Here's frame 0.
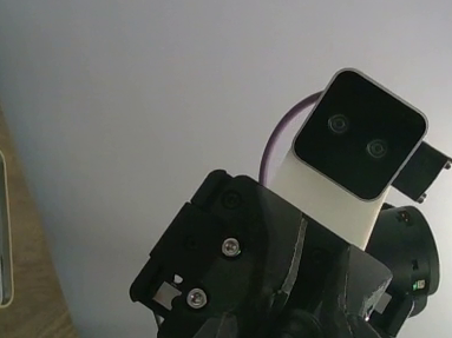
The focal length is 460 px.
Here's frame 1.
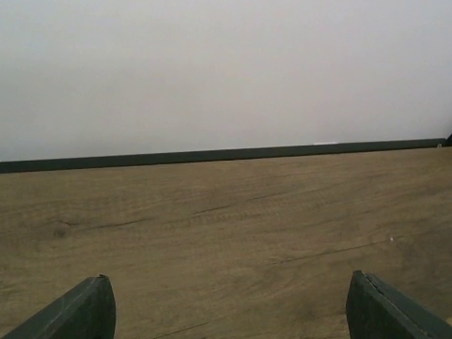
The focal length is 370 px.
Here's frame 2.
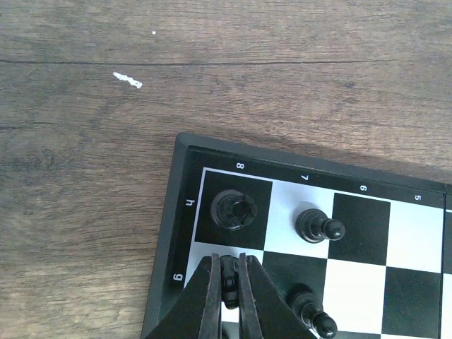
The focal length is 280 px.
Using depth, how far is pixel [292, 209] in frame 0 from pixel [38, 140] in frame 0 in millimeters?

Best guess: 661 mm.

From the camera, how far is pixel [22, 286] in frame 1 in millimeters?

I'd say 360 mm.

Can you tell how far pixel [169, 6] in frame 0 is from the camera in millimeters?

I'd estimate 730 mm.

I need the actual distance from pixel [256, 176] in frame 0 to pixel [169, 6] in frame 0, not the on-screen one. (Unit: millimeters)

It's about 295 mm.

